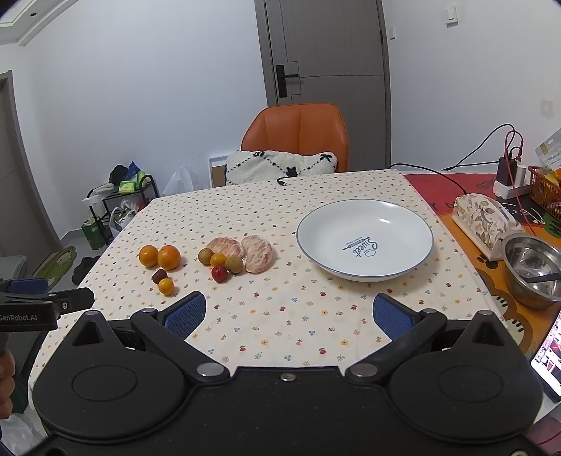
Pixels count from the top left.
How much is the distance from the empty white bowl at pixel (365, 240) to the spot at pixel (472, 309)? 7.9 inches
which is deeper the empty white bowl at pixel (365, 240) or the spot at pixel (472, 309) the empty white bowl at pixel (365, 240)
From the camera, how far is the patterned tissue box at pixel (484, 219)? 13.2 inches
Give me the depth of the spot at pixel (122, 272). 16.0 inches
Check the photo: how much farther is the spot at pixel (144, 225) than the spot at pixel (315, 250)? 6.7 inches
